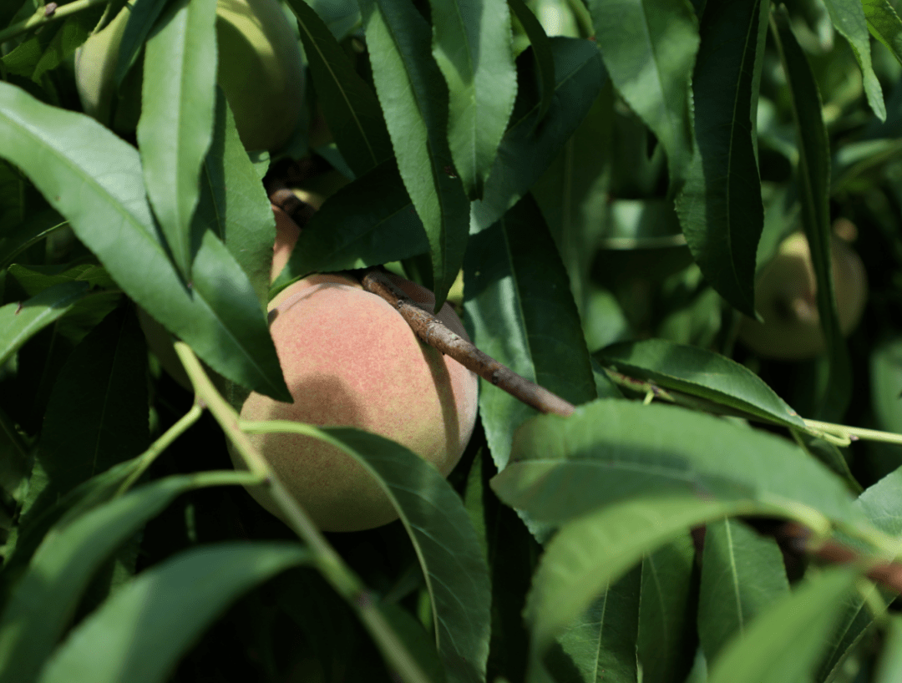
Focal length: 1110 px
- What would the stem at (160, 447) measure tip to tip (mm)? Leave out the unit.
= 27
- Please check if the unripe green peach at (358, 393)'s width goes beyond 200 mm.
= no
- I'm curious how wide the brown woody branch at (465, 348) is. In mm, please. Leave out the unit.
= 5
- Along whichever side is longest, how long is the green leaf at (814, 209) (mm)? Leave out the unit.
= 130
- In terms of distance to the camera, which is greater: the green leaf at (814, 209) or the unripe green peach at (358, 393)?
= green leaf
- What gripper opening do I need for the stem at (160, 447) (mm)? Leave out the unit.
= 3
- How far does the camera sit from the stem at (160, 447) (mm)? Leave out the unit.
= 236
